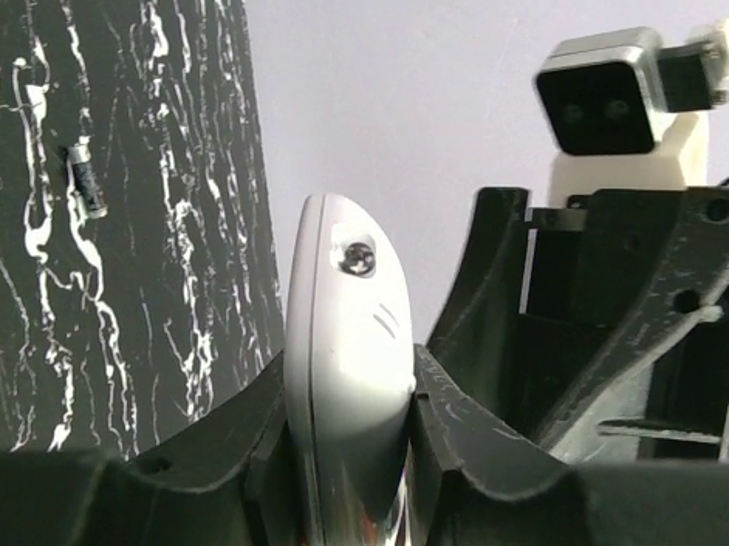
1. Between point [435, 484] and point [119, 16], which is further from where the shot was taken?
point [119, 16]
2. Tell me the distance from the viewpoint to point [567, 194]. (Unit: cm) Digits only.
24.7
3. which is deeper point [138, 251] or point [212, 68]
point [212, 68]
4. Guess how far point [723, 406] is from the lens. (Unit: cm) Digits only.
18.5
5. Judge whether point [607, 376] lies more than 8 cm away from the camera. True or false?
True.
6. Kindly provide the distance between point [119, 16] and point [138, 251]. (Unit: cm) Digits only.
16.6
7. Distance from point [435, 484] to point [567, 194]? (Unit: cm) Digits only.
19.4
